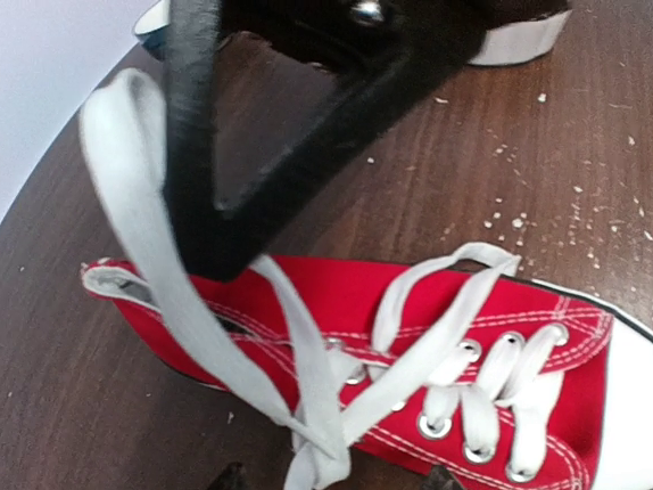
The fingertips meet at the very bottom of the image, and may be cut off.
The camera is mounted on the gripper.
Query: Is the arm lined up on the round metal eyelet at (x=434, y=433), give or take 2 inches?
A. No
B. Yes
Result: B
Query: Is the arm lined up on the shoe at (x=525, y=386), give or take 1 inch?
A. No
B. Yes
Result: A
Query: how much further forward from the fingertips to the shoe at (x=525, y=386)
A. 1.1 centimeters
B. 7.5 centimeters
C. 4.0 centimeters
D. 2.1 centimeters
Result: D
